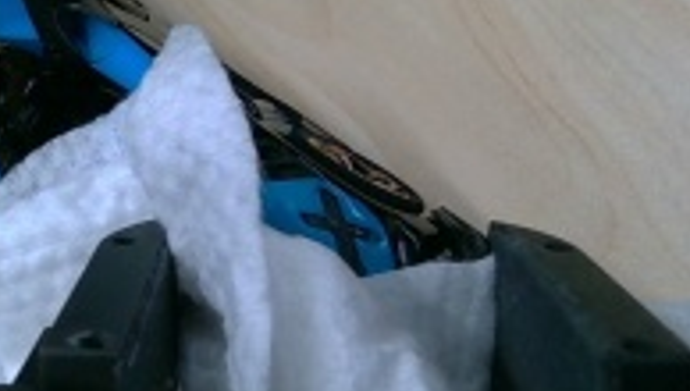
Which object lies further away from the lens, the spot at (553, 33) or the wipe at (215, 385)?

The spot at (553, 33).

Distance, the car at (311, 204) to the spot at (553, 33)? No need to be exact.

~6 cm.

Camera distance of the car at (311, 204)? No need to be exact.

~13 cm.

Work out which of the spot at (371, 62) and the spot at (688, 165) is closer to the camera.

The spot at (688, 165).

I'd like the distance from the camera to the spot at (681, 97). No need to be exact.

~14 cm.

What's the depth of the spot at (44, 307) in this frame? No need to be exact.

~10 cm.

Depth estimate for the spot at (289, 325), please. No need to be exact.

~9 cm.

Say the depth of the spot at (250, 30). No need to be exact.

~19 cm.

